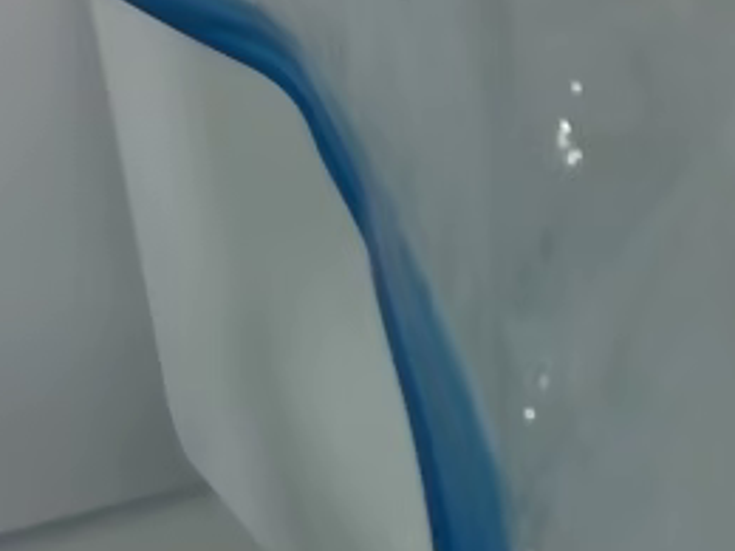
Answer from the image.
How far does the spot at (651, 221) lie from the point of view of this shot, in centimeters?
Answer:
33 centimeters
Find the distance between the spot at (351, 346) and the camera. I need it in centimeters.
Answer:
53 centimeters
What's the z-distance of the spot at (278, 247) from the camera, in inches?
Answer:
23 inches
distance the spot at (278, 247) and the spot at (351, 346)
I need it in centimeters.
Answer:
6 centimeters
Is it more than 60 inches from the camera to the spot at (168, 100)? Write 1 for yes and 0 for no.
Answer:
0
